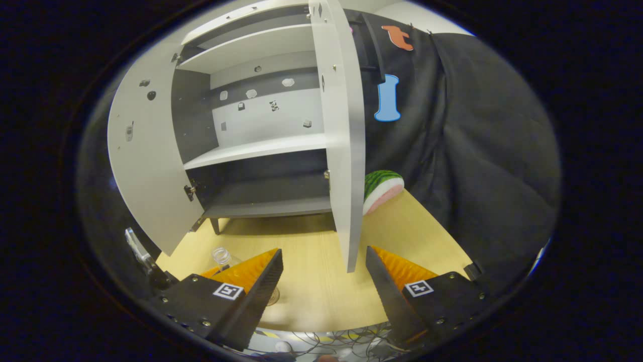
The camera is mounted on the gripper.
less depth (the point at x=418, y=212 vs the point at x=435, y=252) - the point at x=435, y=252
farther target (the point at x=195, y=166, the point at x=411, y=216) - the point at x=411, y=216
viewer distance to the point at x=280, y=125 - 60.5 cm
the point at x=256, y=95 depth value - 52.7 cm
distance the point at x=418, y=212 to the point at x=256, y=95 - 87.2 cm
the point at x=320, y=288 range from camera - 35.4 cm
